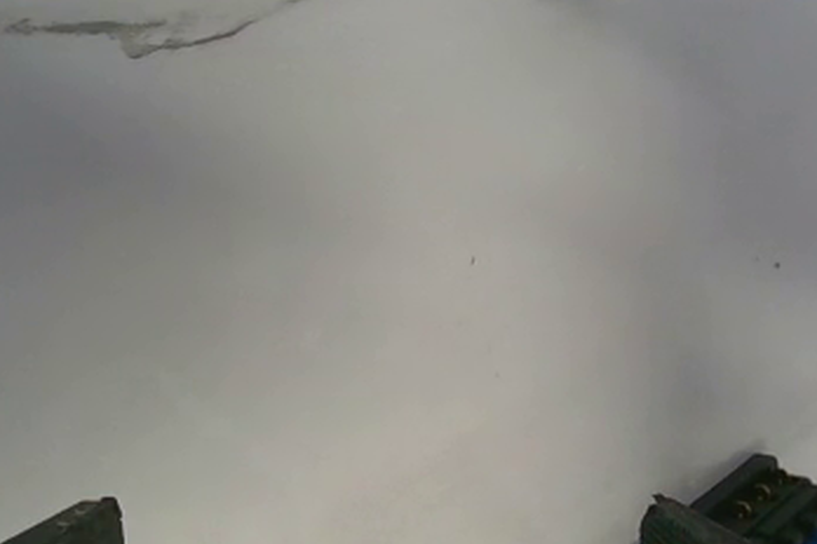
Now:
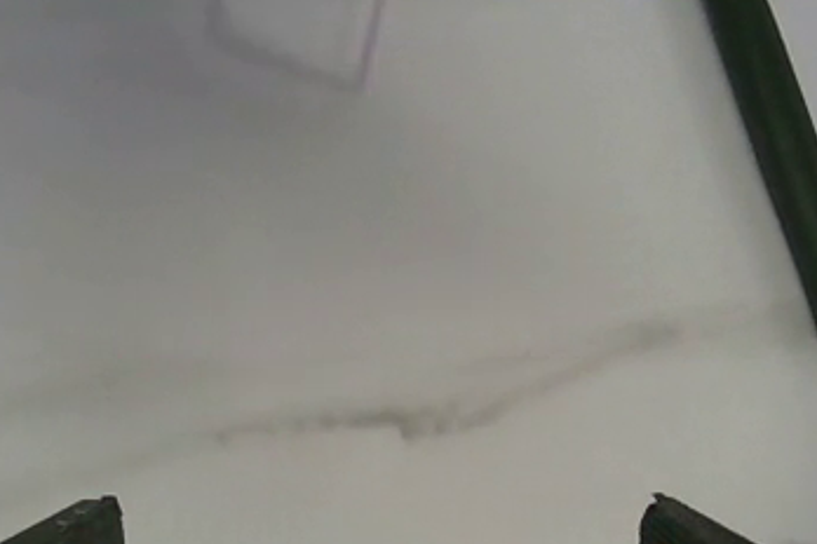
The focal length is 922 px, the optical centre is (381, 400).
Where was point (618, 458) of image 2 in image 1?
[388, 94]
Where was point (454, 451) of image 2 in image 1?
[197, 77]
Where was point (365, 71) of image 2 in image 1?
out of view
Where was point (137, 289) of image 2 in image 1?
out of view
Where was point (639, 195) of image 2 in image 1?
out of view
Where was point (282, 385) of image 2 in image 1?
out of view
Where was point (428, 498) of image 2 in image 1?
[175, 137]
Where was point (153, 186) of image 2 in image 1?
out of view
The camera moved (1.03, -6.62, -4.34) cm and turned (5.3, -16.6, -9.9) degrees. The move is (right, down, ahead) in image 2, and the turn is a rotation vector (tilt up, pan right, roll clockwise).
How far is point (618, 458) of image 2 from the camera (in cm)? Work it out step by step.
In image 1: (388, 94)
Lens distortion: small
Without the rotation = (388, 94) rotated by (-5.3, 16.6, 9.9) degrees = (706, 202)
Shift in y = 202 - 458 = -256 px
Pixels from centre = 202 - 400 = -198 px
Depth = (focal length × move down - pixels from centre × move ahead) / shift = (922 × (-6.62) - (-198) × (-4.34)) / (-256) = (-6103.64 - 859.32) / (-256) = -6962.96 / (-256) = 27.2 cm
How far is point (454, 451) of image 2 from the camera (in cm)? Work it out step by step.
In image 1: (197, 77)
Lens distortion: small
Without the rotation = (197, 77) rotated by (-5.3, 16.6, 9.9) degrees = (516, 169)
Shift in y = 169 - 451 = -282 px
Pixels from centre = 169 - 400 = -231 px
Depth = (focal length × move down - pixels from centre × move ahead) / shift = (922 × (-6.62) - (-231) × (-4.34)) / (-282) = (-6103.64 - 1002.54) / (-282) = -7106.18 / (-282) = 25.2 cm
